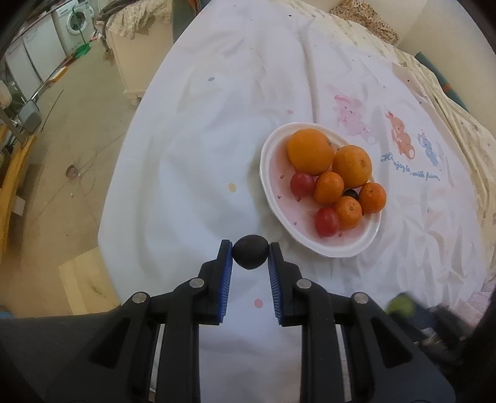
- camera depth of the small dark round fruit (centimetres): 11.0
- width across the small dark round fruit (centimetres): 2.3
